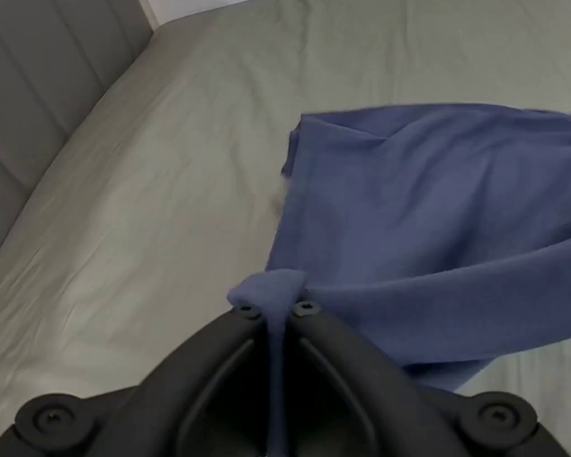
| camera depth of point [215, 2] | 718 millimeters |
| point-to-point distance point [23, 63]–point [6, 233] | 301 millimeters |
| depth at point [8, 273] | 354 millimeters |
